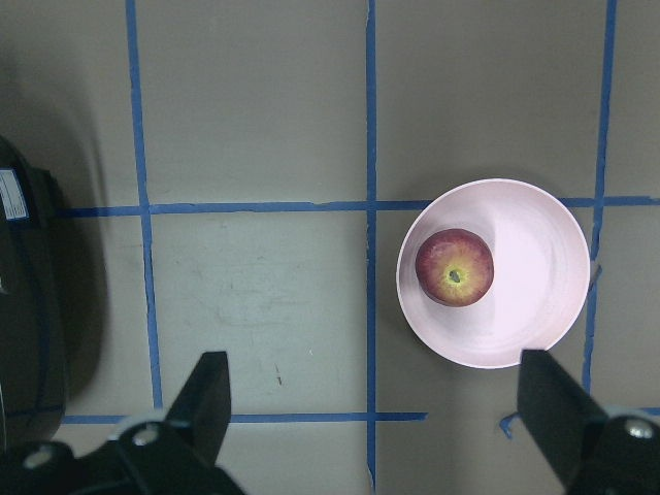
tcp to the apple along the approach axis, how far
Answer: 281mm
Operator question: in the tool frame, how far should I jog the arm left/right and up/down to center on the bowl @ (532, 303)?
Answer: right: 188mm; down: 96mm
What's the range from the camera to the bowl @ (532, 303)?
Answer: 515mm
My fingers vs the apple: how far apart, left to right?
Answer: right: 89mm
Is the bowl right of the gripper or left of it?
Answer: right
